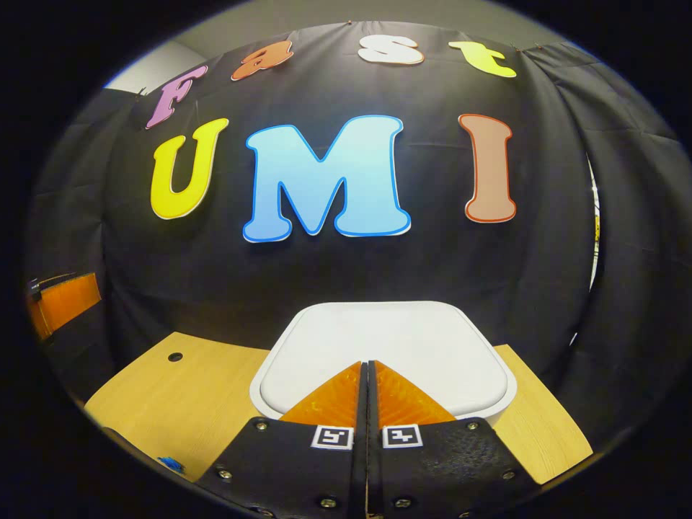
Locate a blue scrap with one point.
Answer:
(169,463)

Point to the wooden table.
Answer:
(192, 404)

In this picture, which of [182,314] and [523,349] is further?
[182,314]

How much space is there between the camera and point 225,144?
445mm

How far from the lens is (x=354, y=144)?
1.331 ft

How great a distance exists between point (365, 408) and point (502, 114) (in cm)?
67.4

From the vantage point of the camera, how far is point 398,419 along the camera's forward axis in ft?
0.24

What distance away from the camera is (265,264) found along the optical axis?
1.625ft

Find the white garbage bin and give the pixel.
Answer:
(383,342)

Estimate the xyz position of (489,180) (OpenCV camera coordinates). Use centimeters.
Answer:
(30.4, -19.9, 40.2)

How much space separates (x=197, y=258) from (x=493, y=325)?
0.81m

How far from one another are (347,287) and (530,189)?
519 mm

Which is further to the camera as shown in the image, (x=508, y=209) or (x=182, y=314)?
(x=182, y=314)

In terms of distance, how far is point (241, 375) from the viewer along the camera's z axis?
0.48 m

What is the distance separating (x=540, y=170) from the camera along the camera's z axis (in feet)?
1.24

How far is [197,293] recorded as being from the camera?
54.8cm

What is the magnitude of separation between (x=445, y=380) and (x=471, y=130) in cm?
52.7

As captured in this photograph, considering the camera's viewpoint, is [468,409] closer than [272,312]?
Yes

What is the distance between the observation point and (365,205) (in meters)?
0.42

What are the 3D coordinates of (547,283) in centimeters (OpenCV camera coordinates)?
(51.3, 6.6, 41.9)
